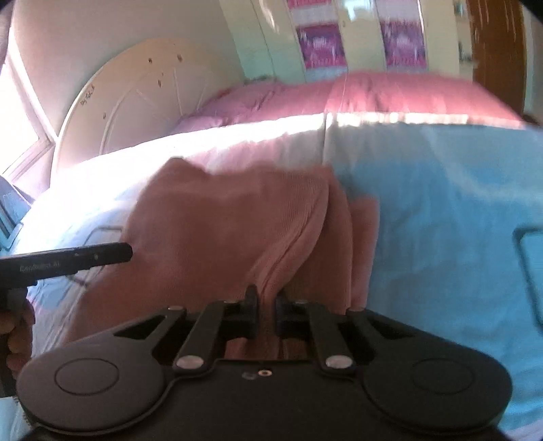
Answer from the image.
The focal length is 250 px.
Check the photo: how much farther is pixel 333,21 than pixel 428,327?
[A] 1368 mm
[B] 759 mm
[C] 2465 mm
A

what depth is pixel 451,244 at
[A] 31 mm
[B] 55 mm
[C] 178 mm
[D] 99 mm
C

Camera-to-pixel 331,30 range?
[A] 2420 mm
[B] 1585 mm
B

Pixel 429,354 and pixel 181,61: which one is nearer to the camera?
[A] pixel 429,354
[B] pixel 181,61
A

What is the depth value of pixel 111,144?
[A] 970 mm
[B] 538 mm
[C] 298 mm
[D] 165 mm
A

